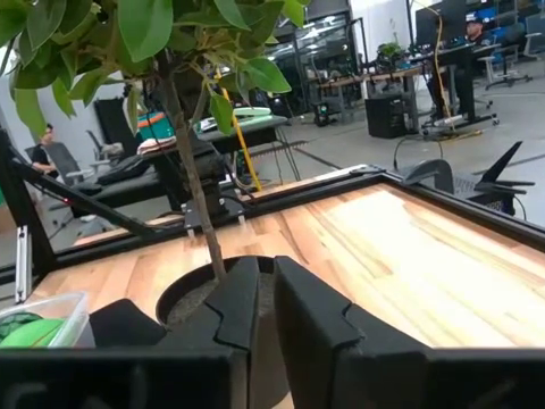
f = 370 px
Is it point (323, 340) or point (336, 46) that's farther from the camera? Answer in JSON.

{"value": "point (336, 46)"}

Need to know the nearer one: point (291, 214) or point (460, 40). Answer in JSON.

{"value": "point (291, 214)"}

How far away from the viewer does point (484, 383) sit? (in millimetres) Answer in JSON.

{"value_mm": 39}

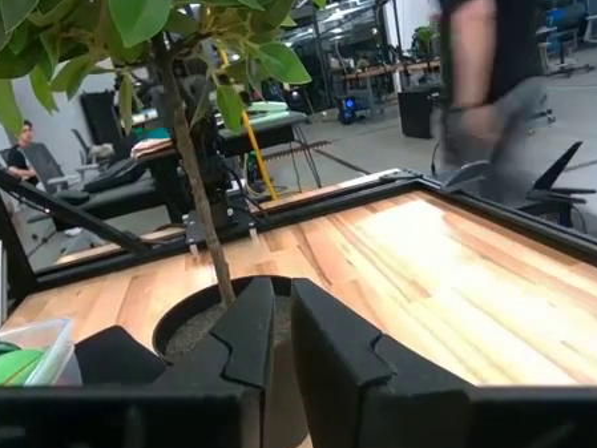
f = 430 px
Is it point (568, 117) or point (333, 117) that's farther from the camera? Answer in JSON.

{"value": "point (333, 117)"}

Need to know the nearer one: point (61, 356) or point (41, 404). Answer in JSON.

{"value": "point (41, 404)"}

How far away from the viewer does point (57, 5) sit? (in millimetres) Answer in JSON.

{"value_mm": 163}

